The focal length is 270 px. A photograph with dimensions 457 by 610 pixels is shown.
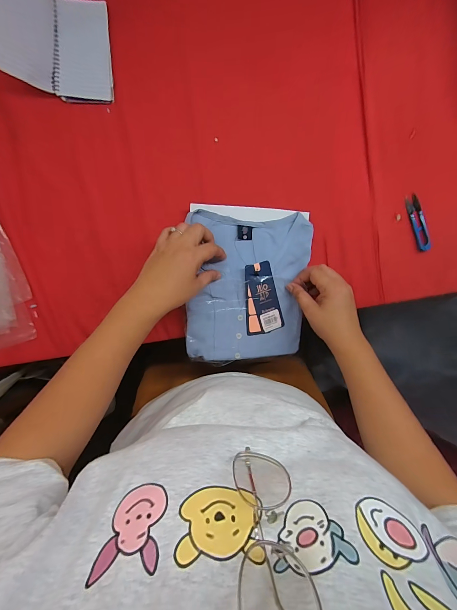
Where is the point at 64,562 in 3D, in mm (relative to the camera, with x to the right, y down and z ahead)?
(-105, 165, 176)

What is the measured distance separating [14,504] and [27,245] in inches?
14.99

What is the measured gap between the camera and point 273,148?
1.535 ft

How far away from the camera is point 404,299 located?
514mm

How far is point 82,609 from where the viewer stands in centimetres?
14.9

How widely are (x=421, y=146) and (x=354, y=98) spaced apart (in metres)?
0.145

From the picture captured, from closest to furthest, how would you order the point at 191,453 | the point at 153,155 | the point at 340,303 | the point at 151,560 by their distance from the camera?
the point at 151,560 → the point at 191,453 → the point at 340,303 → the point at 153,155

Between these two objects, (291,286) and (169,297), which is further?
(291,286)

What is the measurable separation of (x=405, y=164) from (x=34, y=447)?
66.8 cm

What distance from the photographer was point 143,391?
558 mm

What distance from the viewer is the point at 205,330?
18.52 inches

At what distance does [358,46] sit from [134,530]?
673 millimetres

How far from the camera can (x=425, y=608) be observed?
159 mm

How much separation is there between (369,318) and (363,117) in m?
0.575

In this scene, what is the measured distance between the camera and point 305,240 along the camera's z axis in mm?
474

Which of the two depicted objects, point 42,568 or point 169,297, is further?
point 169,297

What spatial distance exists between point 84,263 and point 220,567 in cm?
44.4

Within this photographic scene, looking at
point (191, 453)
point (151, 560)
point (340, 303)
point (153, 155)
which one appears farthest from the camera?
point (153, 155)

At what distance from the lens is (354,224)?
49.3 cm

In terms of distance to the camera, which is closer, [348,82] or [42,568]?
[42,568]

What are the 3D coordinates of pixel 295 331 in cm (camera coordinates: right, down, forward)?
(12.2, 4.8, 49.9)

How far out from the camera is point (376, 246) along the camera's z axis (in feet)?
1.637

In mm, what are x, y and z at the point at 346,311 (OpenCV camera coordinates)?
(177, 9, 412)
